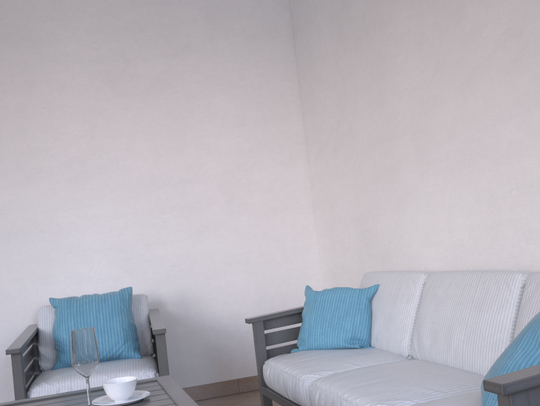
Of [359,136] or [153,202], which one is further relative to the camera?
[153,202]

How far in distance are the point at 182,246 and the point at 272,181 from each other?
2.59 ft

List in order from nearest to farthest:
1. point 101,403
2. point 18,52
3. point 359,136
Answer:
1. point 101,403
2. point 359,136
3. point 18,52

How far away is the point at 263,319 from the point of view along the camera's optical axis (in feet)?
11.2

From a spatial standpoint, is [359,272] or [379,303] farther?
[359,272]

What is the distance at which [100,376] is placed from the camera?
3.38 meters

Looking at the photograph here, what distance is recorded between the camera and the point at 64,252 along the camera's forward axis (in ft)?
13.7

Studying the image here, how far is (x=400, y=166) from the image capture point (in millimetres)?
3450

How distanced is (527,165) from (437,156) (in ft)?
2.05

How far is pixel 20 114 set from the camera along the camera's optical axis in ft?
13.7

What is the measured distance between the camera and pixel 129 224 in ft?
14.1

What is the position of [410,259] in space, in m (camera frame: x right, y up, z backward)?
(0.74, -0.30, -3.43)

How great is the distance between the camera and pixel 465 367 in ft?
8.05

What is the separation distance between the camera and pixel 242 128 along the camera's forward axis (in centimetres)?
460

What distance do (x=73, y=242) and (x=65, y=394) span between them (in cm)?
180

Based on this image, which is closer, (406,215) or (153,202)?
(406,215)

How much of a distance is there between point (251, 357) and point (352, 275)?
93cm

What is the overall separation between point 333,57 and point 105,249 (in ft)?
6.28

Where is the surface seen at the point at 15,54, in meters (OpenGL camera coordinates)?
(-1.64, 0.96, -4.21)

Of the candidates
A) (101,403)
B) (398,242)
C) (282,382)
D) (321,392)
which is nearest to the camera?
(101,403)

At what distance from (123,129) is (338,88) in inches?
57.0

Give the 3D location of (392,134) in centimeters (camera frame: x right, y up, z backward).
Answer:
(65, 36, -351)

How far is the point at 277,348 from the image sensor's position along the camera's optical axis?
11.4ft
